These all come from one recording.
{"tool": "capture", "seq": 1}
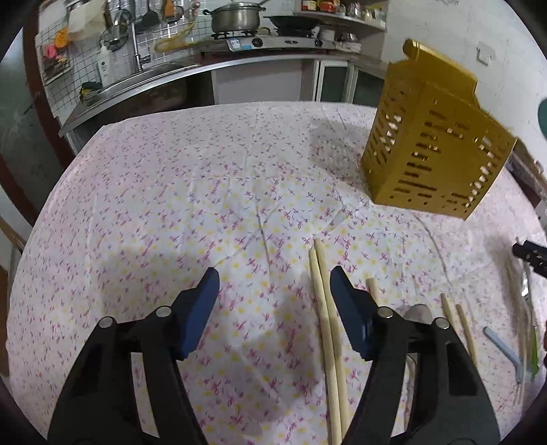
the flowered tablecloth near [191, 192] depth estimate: 193 millimetres
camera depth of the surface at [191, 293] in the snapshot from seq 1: 88 millimetres
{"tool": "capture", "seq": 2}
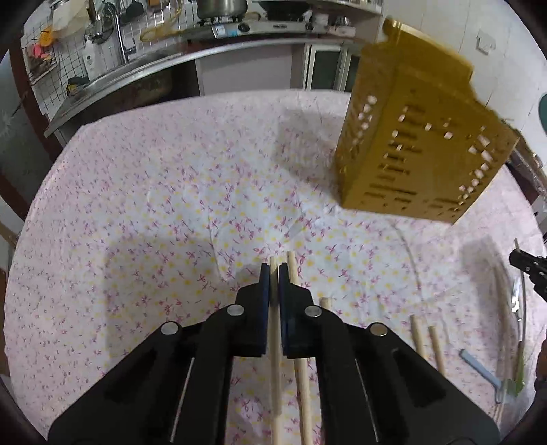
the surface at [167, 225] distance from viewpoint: 166 millimetres
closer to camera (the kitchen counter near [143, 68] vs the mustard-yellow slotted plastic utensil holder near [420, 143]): the mustard-yellow slotted plastic utensil holder
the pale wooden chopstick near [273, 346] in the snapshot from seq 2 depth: 105 millimetres
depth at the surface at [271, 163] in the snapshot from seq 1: 221 millimetres
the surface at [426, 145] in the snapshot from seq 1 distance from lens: 135 millimetres
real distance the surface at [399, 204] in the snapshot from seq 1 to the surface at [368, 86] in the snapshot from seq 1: 1308 millimetres
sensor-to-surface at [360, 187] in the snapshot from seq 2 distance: 162 millimetres
